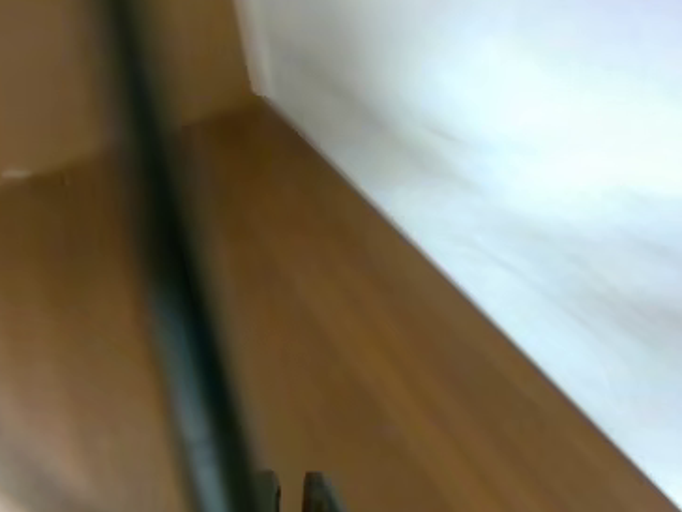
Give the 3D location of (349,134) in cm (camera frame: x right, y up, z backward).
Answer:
(0.9, 15.7, -79.9)

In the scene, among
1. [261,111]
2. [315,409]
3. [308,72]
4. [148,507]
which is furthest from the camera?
[261,111]

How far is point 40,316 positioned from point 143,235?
0.589 feet

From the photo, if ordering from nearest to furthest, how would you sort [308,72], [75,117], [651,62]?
[651,62] < [308,72] < [75,117]

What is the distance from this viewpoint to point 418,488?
0.506 m

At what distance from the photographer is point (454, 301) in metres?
0.666

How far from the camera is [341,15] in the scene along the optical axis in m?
0.697

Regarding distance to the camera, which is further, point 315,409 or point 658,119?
point 315,409

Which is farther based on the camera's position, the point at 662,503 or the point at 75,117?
the point at 75,117

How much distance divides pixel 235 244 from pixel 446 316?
28.0 centimetres

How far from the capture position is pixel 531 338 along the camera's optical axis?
1.930 feet

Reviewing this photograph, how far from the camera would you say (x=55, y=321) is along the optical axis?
68.2 cm

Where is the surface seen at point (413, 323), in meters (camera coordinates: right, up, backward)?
(0.074, -0.071, -0.644)

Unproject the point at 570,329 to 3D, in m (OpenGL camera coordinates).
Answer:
(0.193, -0.063, -0.528)

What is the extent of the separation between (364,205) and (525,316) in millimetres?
289

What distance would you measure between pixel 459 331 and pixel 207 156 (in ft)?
1.628

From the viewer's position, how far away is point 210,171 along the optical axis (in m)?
0.895

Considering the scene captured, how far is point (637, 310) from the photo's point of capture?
17.72 inches

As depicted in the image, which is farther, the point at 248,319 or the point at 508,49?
the point at 248,319

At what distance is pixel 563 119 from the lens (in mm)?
448

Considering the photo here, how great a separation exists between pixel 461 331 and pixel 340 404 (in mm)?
152

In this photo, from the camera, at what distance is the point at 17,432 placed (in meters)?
0.571

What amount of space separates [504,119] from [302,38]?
415 millimetres
